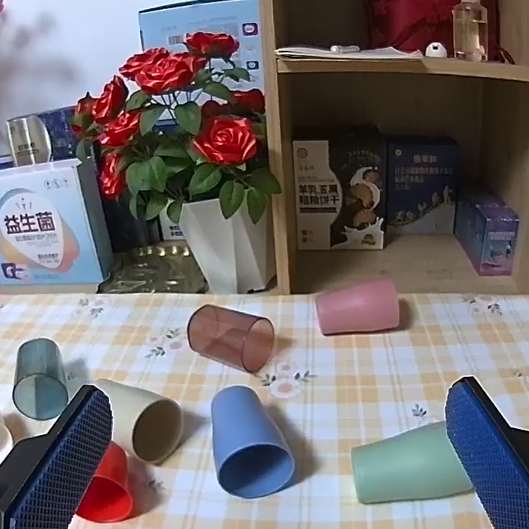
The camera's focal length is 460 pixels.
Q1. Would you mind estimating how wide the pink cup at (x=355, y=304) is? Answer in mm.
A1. Just about 66 mm.

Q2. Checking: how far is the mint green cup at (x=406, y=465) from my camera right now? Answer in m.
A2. 0.356 m or so.

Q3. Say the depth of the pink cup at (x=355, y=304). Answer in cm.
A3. Close to 59.7 cm.

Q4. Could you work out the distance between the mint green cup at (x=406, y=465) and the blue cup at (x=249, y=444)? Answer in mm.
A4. About 135 mm, straight-line.

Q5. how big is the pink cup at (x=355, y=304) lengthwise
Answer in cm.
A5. It's about 11.1 cm long.

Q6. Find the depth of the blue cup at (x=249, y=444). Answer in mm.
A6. Roughly 372 mm.

